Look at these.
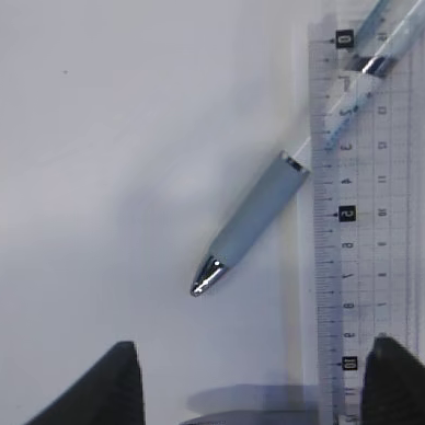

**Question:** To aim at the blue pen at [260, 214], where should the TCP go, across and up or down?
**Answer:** The offset is 0.004 metres right and 0.011 metres up.

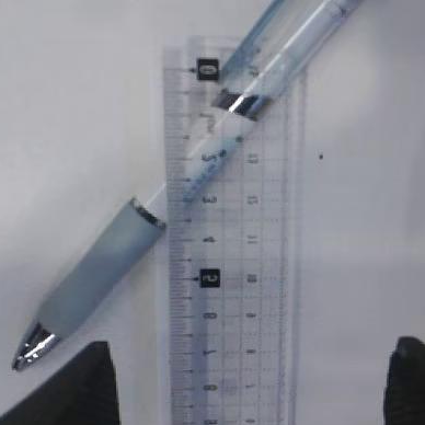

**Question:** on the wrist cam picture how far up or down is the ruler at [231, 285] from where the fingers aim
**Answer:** You need 0.005 metres up.

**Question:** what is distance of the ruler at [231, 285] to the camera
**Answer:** The camera is 0.140 metres from the ruler at [231, 285].

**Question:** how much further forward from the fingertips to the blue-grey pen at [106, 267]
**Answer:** 0.022 metres along the approach axis.

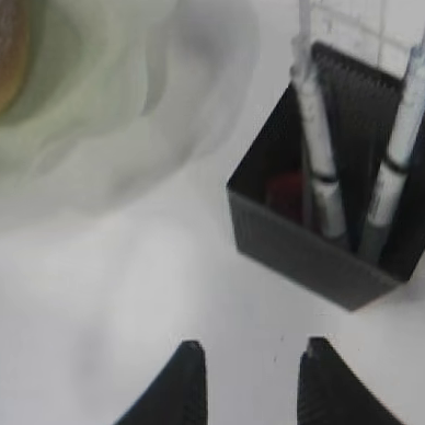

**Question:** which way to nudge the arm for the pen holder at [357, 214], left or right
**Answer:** From what I can see, right.

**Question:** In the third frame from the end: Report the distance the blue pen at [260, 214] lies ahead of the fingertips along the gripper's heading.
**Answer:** 0.058 metres more.

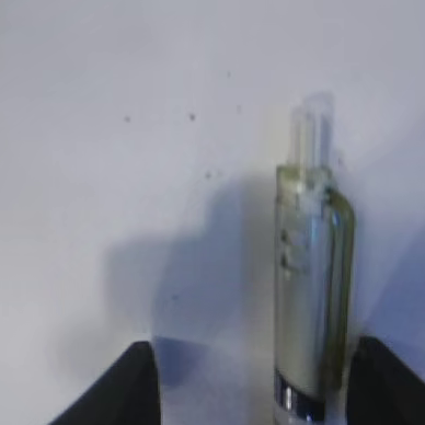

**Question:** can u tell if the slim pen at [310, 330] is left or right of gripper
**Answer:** Should be right.

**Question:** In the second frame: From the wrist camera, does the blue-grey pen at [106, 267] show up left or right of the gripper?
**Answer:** That's left.

